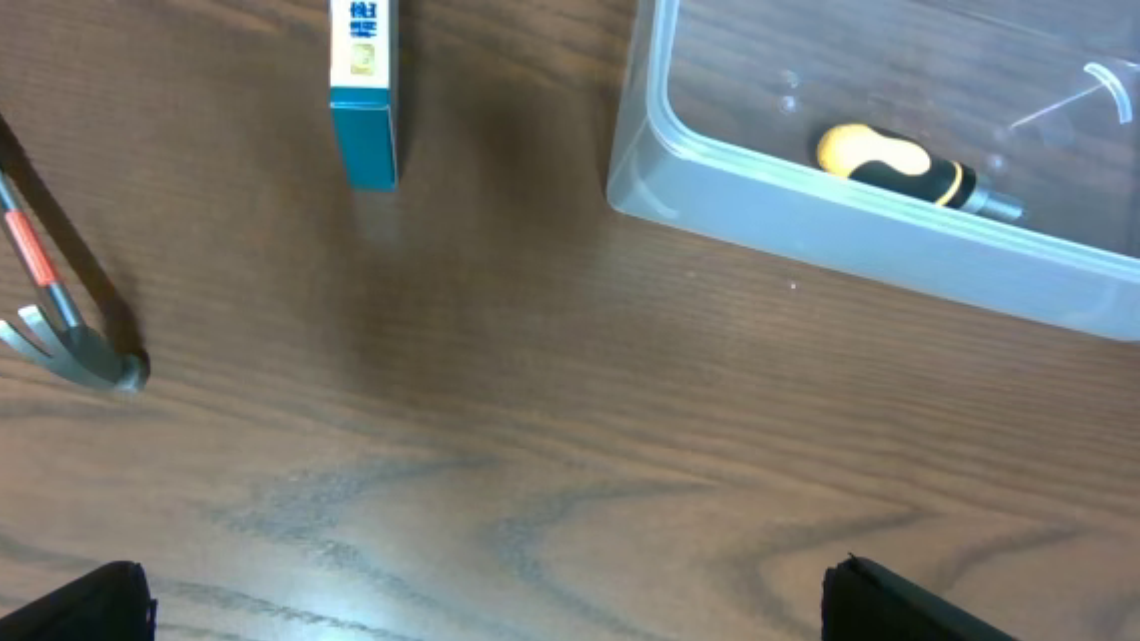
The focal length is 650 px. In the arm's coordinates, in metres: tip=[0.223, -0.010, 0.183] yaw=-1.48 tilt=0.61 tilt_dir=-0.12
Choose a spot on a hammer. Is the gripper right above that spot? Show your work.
Hammer: pixel (29, 239)
Going straight down, the gripper lands at: (438, 496)
Offset right in the image ≈ -0.163 m
Offset up in the image ≈ 0.100 m
Image right, in the arm's axes = (cos(yaw), sin(yaw)) = (cos(-1.48), sin(-1.48)) = (0.091, -0.996)
Image up, in the arm's axes = (-sin(yaw), cos(yaw)) = (0.996, 0.091)
Move = offset right * image right + offset up * image up = -0.163 * (0.091, -0.996) + 0.100 * (0.996, 0.091) = (0.085, 0.171) m
New position = tip + move = (0.223, -0.010) + (0.085, 0.171) = (0.308, 0.161) m
Distance to move = sqrt(0.085^2 + 0.171^2) = 0.191 m
Lined up (within 0.02 m)? 0.191 >= 0.02, so no
